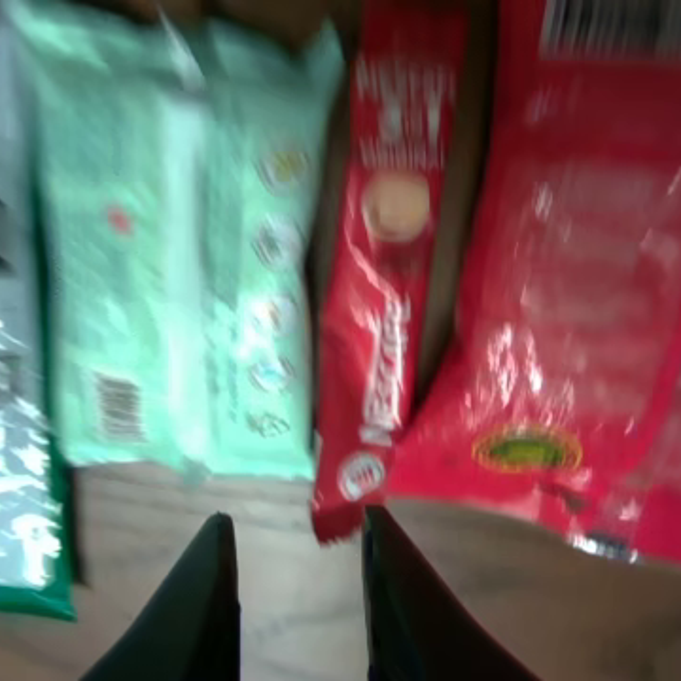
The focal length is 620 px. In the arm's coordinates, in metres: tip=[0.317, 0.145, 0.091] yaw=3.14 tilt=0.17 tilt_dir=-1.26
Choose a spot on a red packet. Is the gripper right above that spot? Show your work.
Red packet: at (413, 36)
Spot straight below the gripper: (300, 387)
Offset right in the image ≈ 0.028 m
Offset up in the image ≈ 0.091 m
Image right, in the arm's axes = (cos(yaw), sin(yaw)) = (cos(3.14), sin(3.14)) = (-1.000, 0.002)
Image up, in the arm's axes = (-sin(yaw), cos(yaw)) = (-0.002, -1.000)
Move = offset right * image right + offset up * image up = 0.028 * (-1.000, 0.002) + 0.091 * (-0.002, -1.000) = (-0.028, -0.091) m
New position = tip + move = (0.317, 0.145) + (-0.028, -0.091) = (0.289, 0.054) m
Length of the move = sqrt((-0.028)^2 + (-0.091)^2) = 0.095 m
Lined up (within 0.02 m)? 0.095 >= 0.02, so no
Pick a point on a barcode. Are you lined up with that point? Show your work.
Barcode: at (611, 29)
Spot straight below the gripper: (300, 387)
Offset right in the image ≈ 0.070 m
Offset up in the image ≈ 0.089 m
Image right, in the arm's axes = (cos(yaw), sin(yaw)) = (cos(3.14), sin(3.14)) = (-1.000, 0.002)
Image up, in the arm's axes = (-sin(yaw), cos(yaw)) = (-0.002, -1.000)
Move = offset right * image right + offset up * image up = 0.070 * (-1.000, 0.002) + 0.089 * (-0.002, -1.000) = (-0.070, -0.089) m
New position = tip + move = (0.317, 0.145) + (-0.070, -0.089) = (0.247, 0.056) m
Length of the move = sqrt((-0.070)^2 + (-0.089)^2) = 0.113 m
Lined up (within 0.02 m)? 0.113 >= 0.02, so no
